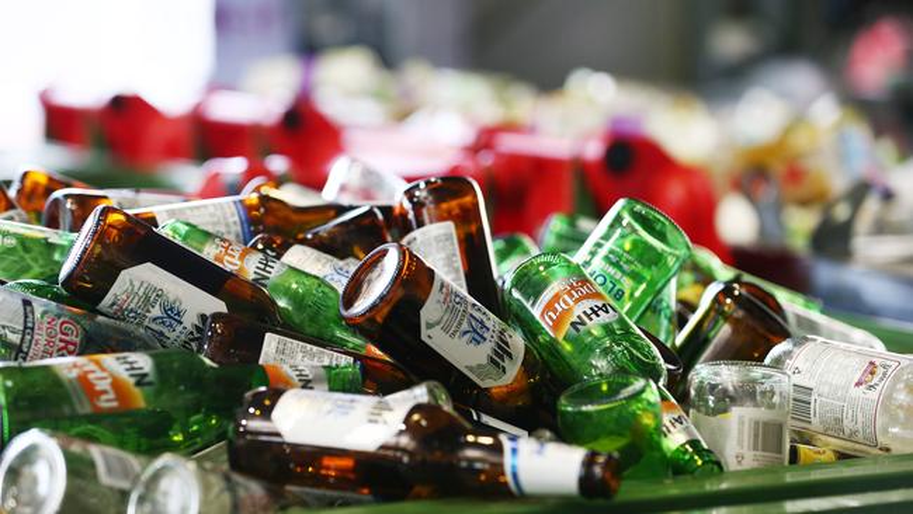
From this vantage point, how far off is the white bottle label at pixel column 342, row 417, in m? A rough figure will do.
1.04 meters
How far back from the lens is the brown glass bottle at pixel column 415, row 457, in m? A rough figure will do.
1.03 meters
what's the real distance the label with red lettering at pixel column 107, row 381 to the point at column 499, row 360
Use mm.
238 millimeters
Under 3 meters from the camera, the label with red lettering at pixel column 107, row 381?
Yes
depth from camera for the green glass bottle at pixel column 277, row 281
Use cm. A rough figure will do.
123 centimeters
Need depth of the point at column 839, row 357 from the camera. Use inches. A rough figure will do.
48 inches
